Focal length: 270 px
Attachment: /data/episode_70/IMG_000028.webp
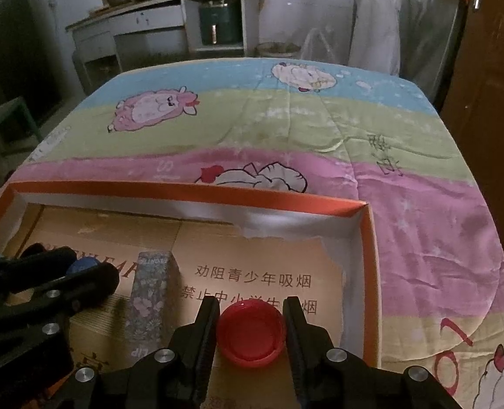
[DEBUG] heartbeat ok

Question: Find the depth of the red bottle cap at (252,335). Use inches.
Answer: 4.3 in

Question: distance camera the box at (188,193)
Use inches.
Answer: 6.1 in

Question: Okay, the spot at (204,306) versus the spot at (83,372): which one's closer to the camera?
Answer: The spot at (83,372)

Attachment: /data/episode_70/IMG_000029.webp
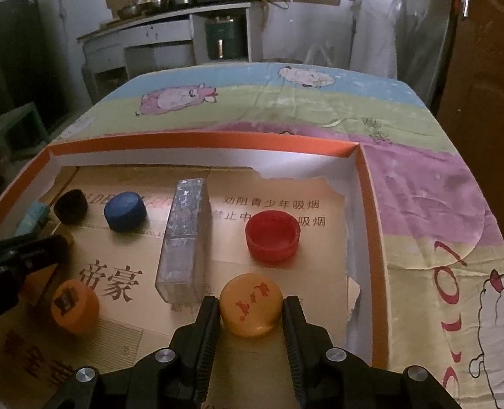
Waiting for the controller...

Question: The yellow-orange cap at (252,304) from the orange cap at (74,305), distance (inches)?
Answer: 3.9 in

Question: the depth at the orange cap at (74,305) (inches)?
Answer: 4.6 in

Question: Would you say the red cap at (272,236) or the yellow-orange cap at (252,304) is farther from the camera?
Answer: The red cap

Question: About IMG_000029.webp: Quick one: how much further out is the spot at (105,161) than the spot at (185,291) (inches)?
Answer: 4.1 in

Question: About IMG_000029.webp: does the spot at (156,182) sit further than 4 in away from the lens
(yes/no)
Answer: Yes

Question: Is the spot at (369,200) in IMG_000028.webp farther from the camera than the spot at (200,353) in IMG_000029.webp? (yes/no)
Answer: Yes

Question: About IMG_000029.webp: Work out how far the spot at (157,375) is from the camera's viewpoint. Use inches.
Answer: 2.4 in

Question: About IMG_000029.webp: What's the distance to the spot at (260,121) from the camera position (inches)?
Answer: 10.7 in

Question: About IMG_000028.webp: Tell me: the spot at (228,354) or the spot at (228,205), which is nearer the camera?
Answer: The spot at (228,354)

